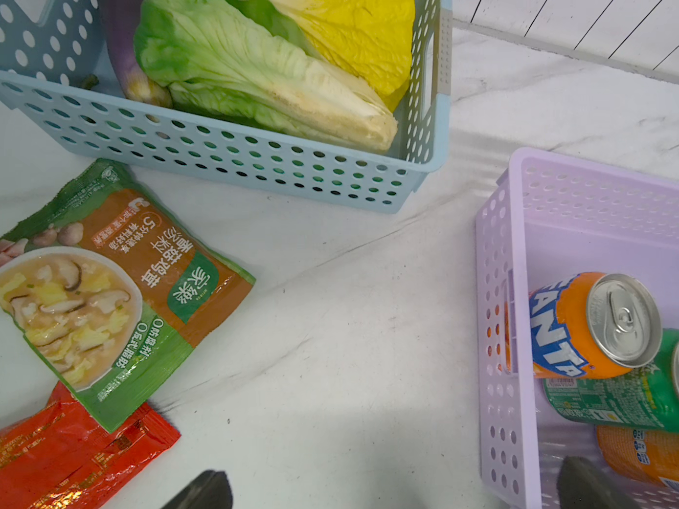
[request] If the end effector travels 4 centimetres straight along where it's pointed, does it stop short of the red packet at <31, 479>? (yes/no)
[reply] Yes.
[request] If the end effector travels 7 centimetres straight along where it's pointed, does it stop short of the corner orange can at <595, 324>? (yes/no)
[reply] Yes.
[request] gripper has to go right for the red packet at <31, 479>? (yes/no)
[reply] No.
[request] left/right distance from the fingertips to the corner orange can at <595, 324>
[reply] I'd say 5.1 inches to the right.
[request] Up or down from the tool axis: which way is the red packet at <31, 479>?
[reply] It's down in the gripper's frame.
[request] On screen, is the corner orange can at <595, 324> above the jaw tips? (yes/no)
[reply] Yes.
